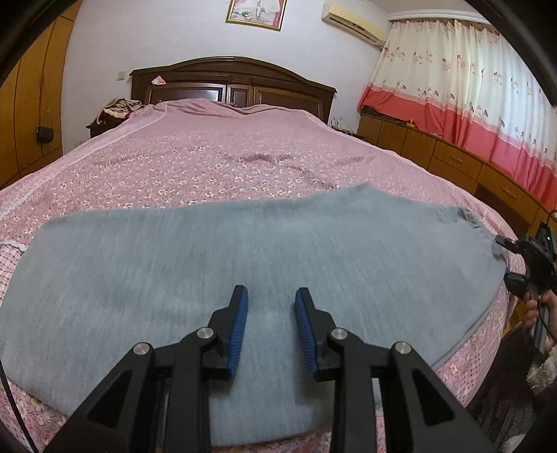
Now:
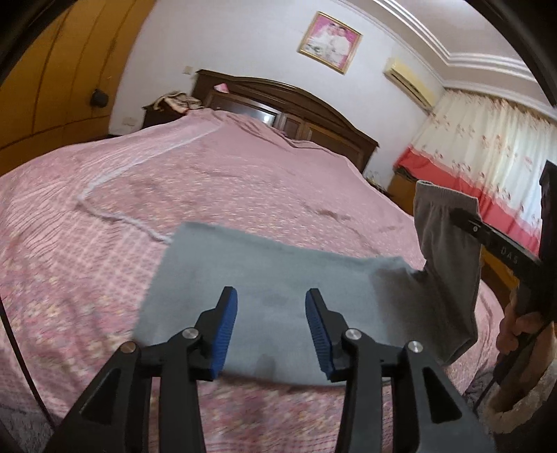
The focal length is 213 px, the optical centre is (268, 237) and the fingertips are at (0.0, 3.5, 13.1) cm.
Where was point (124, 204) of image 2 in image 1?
[16, 227]
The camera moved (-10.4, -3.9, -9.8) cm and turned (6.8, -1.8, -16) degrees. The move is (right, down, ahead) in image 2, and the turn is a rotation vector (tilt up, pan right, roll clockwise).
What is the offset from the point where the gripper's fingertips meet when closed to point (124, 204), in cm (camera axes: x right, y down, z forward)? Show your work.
In image 1: (16, 227)
Lens distortion: too large to triangulate
Depth by eye ≈ 21.3 cm
Right of the camera ≈ -17.6 cm
Down from the camera ≈ -4.1 cm
From the fingertips = (right, down, depth) − fingertips = (-17.6, -4.1, 21.3) − (0.0, 3.5, 13.1) = (-17.6, -7.6, 8.2) cm
Would closing now pinch that exact spot? no
